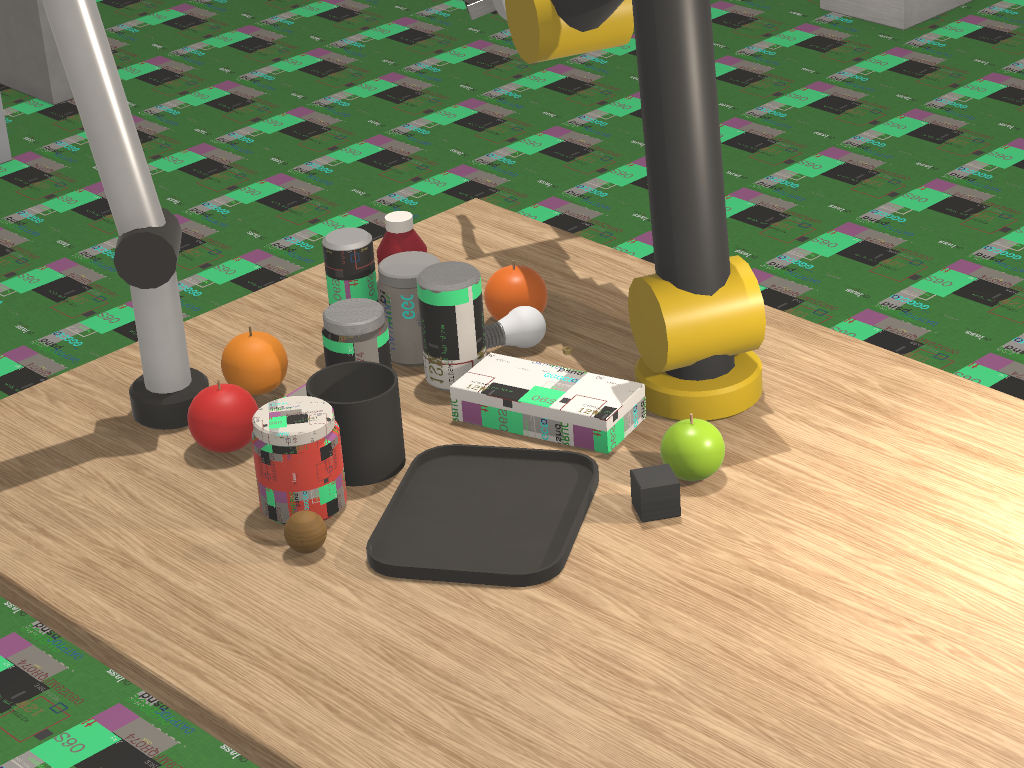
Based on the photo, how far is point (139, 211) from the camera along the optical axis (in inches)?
94.58

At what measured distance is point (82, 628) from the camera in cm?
217.9

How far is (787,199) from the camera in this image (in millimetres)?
4667

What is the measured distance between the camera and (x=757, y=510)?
228.0cm

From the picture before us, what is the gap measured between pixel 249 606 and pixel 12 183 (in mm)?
2978

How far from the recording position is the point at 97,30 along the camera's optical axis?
2.33 metres

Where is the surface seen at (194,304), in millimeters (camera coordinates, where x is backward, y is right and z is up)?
(-4422, -575, 144)

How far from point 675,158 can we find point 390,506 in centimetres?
43.3

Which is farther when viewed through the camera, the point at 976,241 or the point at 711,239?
the point at 976,241

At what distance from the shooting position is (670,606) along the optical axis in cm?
214.5

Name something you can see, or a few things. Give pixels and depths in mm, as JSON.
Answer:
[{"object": "block", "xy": [655, 493], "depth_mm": 2261}, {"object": "jar", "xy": [298, 458], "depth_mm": 2270}]

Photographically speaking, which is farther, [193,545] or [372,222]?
[372,222]

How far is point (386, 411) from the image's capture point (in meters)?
2.35

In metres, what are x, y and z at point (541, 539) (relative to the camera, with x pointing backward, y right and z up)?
(-2.254, 0.027, -0.144)

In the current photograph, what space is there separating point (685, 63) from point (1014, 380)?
1792mm

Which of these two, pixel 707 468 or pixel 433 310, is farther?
pixel 433 310

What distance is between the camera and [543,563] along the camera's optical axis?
221.6 centimetres

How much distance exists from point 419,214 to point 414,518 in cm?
246.0
